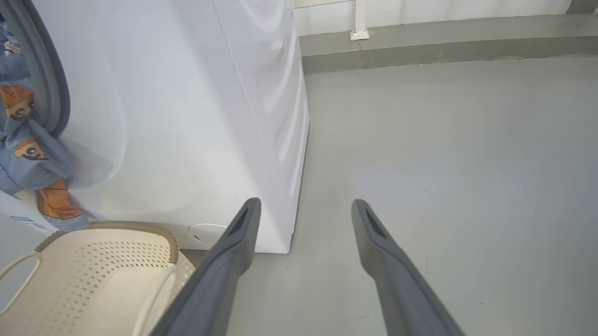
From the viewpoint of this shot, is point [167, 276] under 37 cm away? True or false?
true
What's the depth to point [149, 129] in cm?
18.8
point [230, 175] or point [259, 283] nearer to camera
point [230, 175]
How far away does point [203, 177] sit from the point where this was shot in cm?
22.8
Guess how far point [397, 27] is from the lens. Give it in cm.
77.8
